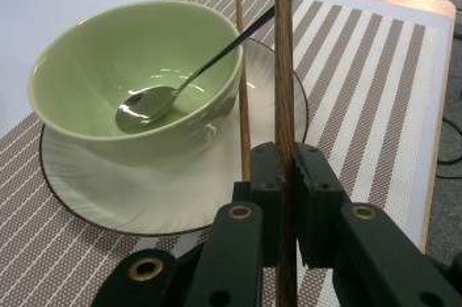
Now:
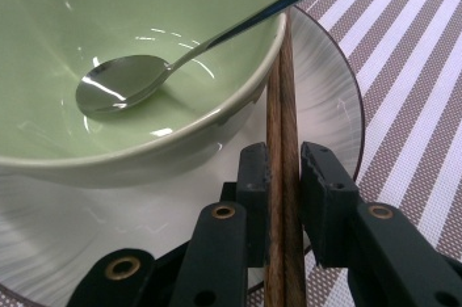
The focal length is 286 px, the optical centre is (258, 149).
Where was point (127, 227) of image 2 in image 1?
[166, 197]
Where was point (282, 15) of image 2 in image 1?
[240, 45]
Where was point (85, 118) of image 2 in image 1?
[124, 134]
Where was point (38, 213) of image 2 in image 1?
[107, 195]
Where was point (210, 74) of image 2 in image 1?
[202, 91]
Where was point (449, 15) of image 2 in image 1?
[365, 26]
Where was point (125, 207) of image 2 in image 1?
[161, 186]
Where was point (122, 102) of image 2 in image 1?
[147, 119]
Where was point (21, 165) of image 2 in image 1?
[122, 142]
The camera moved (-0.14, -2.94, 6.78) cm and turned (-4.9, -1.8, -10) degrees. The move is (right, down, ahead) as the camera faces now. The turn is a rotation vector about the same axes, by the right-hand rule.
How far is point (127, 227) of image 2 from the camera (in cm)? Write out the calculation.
In image 1: (166, 197)
Lens distortion: small
With the camera's turn undone = (166, 197) rotated by (4.9, 1.8, 10) degrees = (172, 156)
Shift in y = 156 − 227 = -71 px
Pixels from centre = 156 − 149 = 7 px
Depth = (focal length × move down − pixels from centre × move ahead) ÷ shift = (286 × (-2.94) − 7 × 6.78) ÷ (-71) = (-840.84 − 47.46) ÷ (-71) = -888.3 ÷ (-71) = 12.5 cm
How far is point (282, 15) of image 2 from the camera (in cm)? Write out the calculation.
In image 1: (240, 45)
Lens distortion: small
With the camera's turn undone = (240, 45) rotated by (4.9, 1.8, 10) degrees = (270, 16)
Shift in x = 270 − 282 = -12 px
Pixels from centre = 270 − 258 = 12 px
Depth = (focal length × move right − pixels from centre × move ahead) ÷ shift = (286 × (-0.14) − 12 × 6.78) ÷ (-12) = (-40.04 − 81.36) ÷ (-12) = -121.4 ÷ (-12) = 10.1 cm
